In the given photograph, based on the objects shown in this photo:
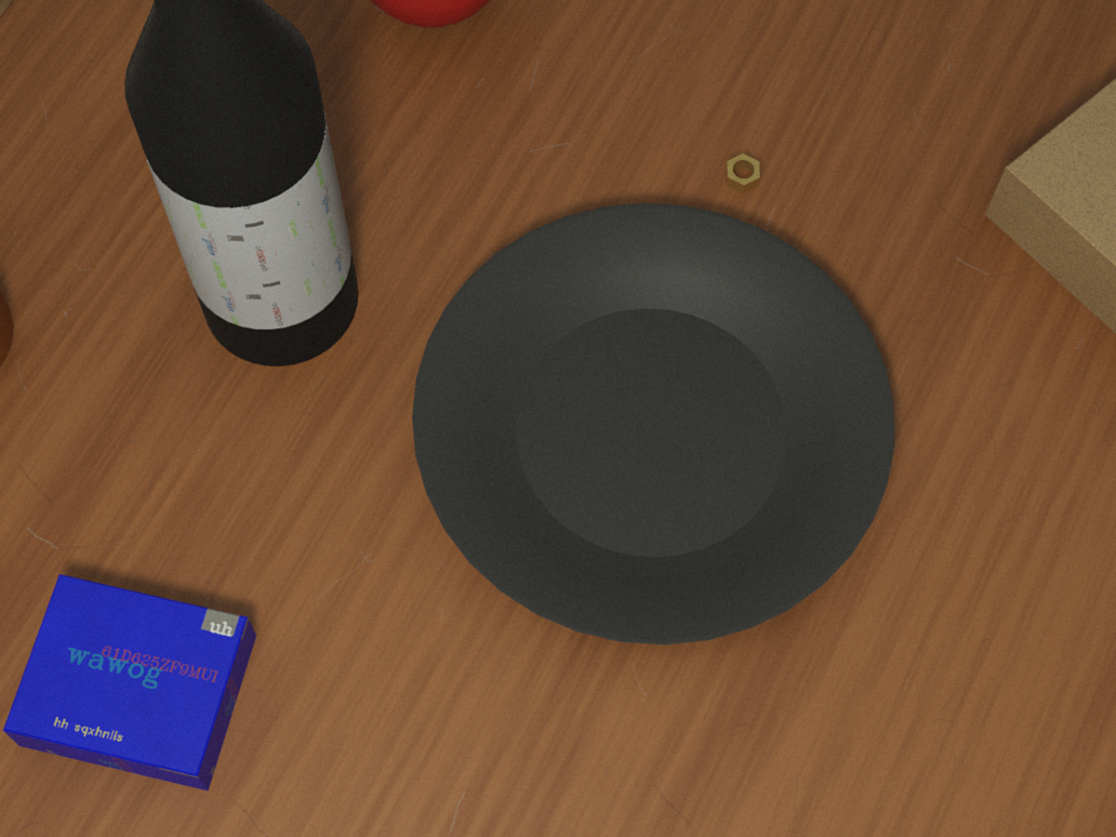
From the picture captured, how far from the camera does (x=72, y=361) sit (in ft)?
2.946

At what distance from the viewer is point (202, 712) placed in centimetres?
79.9

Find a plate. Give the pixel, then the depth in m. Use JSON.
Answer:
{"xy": [653, 423], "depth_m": 0.882}

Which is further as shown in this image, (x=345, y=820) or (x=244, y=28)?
(x=345, y=820)

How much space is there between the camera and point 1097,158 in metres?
0.893

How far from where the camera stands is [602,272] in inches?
35.69

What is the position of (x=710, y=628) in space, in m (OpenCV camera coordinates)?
(0.067, 0.092, 0.823)

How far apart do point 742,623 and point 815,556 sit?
0.048m

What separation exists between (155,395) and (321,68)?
0.199 meters

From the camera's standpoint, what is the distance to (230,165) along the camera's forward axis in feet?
2.398

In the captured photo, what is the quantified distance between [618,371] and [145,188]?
25.8 centimetres

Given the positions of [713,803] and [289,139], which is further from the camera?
[713,803]

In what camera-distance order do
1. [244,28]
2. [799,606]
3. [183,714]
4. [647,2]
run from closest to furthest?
[244,28]
[183,714]
[799,606]
[647,2]

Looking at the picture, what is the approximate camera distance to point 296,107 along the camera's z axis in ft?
2.400

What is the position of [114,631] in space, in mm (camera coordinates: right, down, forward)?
(-193, 93, 813)

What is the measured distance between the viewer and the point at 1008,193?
0.904 metres

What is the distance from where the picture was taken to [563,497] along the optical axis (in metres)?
0.867

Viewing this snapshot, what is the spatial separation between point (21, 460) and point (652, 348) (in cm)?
30.3
